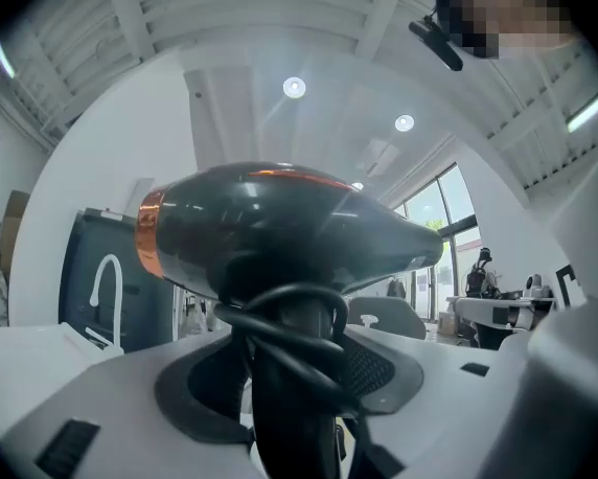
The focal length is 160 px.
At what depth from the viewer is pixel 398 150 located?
4.183 metres

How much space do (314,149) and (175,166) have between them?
4.749 metres

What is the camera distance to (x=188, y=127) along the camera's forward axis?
2187 mm

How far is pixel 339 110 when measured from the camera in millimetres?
3881

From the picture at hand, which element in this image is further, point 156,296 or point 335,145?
point 335,145

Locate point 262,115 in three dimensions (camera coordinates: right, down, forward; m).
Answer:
(-1.192, -4.212, 4.548)

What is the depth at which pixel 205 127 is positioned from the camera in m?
4.557

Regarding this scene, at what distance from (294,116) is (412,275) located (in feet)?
21.702

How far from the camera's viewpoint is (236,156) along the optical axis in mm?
6050

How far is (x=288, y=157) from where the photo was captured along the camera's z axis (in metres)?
6.116

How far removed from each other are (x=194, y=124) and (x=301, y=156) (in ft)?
13.682

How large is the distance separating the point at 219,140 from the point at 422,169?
24.153 feet

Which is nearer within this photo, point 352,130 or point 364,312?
point 364,312

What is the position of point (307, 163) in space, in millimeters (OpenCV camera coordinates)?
(368, -3122, 6179)

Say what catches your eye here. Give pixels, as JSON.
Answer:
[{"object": "hair dryer", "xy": [277, 227]}]

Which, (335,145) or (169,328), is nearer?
(169,328)

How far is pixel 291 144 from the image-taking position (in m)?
5.544

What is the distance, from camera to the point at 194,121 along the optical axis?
13.902 feet
